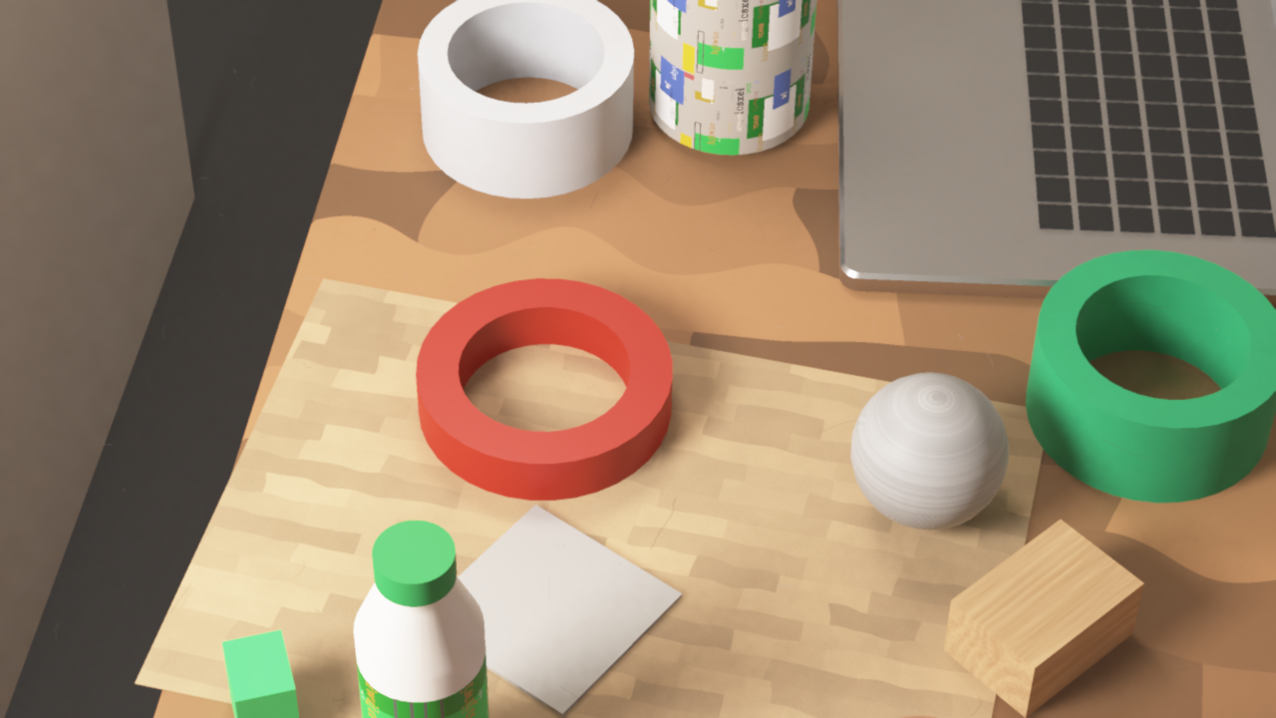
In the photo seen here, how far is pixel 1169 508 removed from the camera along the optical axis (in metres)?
1.191

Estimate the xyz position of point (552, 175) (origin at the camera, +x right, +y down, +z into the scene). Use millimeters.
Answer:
(-41, -88, 1316)

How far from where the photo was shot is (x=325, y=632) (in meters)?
1.138

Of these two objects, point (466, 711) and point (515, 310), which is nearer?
point (466, 711)

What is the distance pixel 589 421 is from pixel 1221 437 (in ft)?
0.902

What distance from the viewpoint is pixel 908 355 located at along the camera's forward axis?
1.254 meters

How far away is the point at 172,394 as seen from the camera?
2.158 meters

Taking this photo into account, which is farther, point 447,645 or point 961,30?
point 961,30

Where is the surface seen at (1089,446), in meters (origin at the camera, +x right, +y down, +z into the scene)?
(0.194, 0.038, 1.184)

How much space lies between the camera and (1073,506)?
119.2 cm

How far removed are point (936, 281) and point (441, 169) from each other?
249mm

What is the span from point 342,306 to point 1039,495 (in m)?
0.331

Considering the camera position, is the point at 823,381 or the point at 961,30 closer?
the point at 823,381

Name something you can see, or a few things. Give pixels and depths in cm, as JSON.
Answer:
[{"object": "tile", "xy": [560, 607], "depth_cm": 114.6}]

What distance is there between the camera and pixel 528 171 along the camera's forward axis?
1311mm

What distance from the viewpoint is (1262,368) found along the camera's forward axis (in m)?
1.183

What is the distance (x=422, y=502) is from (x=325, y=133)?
48.27 inches

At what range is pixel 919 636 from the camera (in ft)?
3.741
